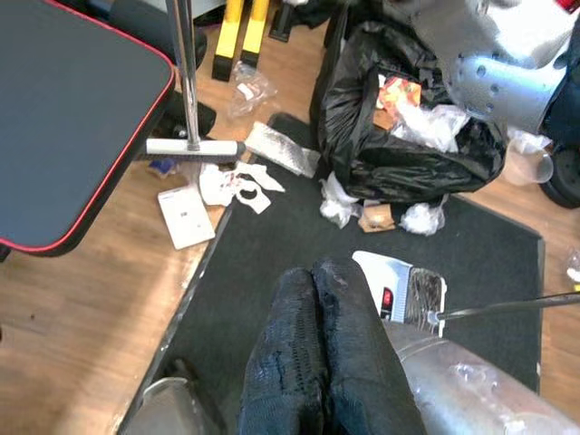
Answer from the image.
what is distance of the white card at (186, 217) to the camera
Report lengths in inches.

Maybe 33.3 inches.

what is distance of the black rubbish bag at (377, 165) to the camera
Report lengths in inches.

Maybe 35.3 inches.

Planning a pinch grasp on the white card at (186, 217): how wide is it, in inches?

Around 3.6 inches across.

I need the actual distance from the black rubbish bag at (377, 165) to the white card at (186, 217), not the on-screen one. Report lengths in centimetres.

Close to 47.2 centimetres.

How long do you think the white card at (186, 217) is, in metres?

Roughly 0.137 metres.

